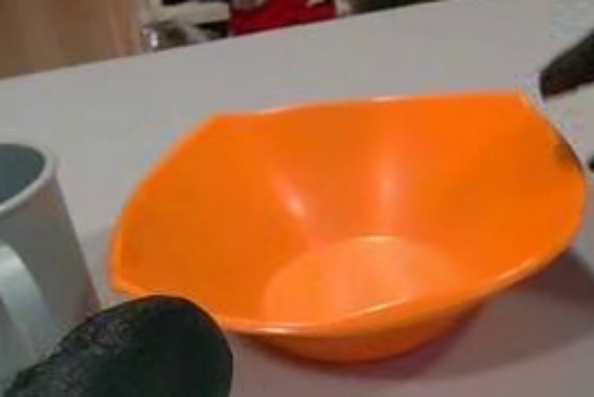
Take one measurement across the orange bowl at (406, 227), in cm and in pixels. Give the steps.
True size ≈ 18.1 cm
Edge pixels: (112, 248), (580, 215)
Size in the image = √((580 - 112)² + (248 - 215)²) = 469 px
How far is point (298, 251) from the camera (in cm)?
42.2
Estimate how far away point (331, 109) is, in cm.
43.1
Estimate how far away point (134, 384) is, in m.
0.08
